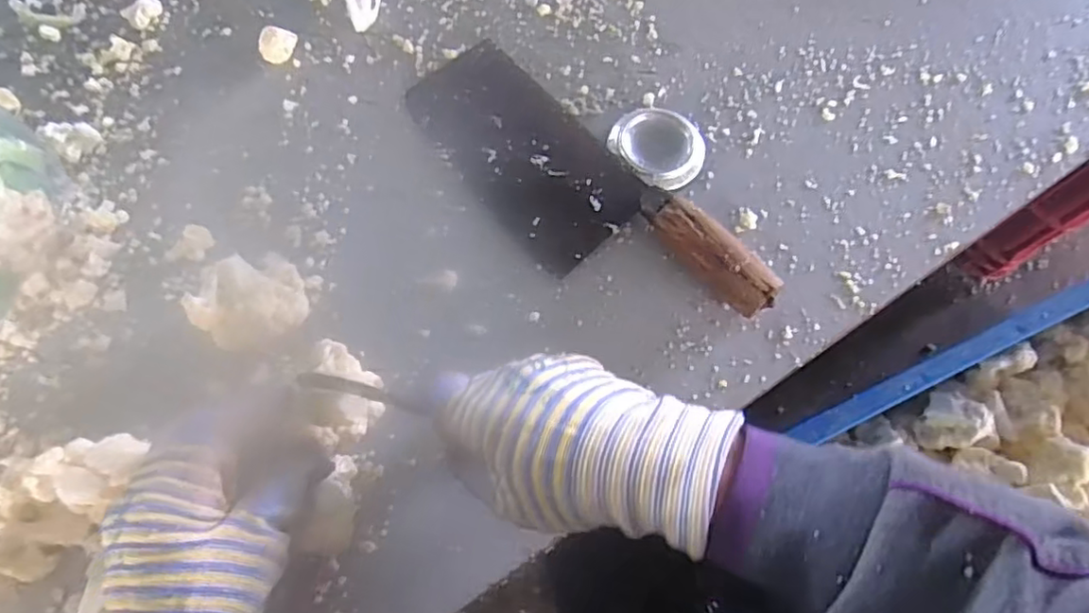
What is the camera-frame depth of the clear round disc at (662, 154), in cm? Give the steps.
Edge pixels: (622, 115), (694, 178)
Real span across the line of sight ~ 6.4 cm
Span in pixels = sqrt((694 - 622)**2 + (178 - 115)**2) = 96 px
Focal length ~ 630 px
Distance = focal length * real span / span in pixels = 630 * 6.4 / 96 = 42.0 cm
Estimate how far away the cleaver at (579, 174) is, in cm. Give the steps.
Edge pixels: (436, 69), (751, 317)
Real span across the line of sight ~ 24.8 cm
Span in pixels = sqrt((751 - 436)**2 + (317 - 69)**2) = 401 px
Distance = focal length * real span / span in pixels = 630 * 24.8 / 401 = 39.0 cm
